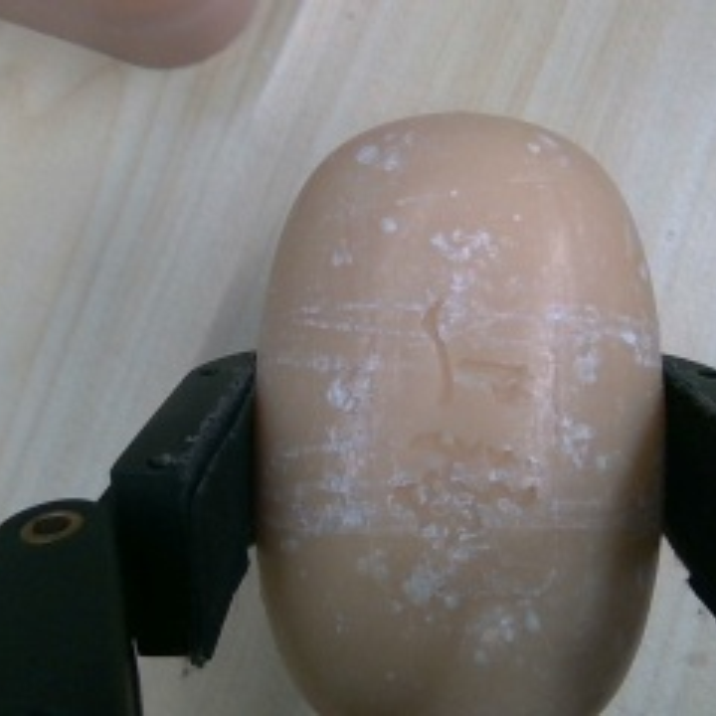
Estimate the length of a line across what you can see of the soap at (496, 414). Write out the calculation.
Physical size ≈ 5.1 cm
Edge pixels: (258, 414), (660, 414)
Size in the image = 660 - 258 = 402 px
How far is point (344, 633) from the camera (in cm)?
7.3
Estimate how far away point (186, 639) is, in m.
0.069
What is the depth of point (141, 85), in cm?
14.3
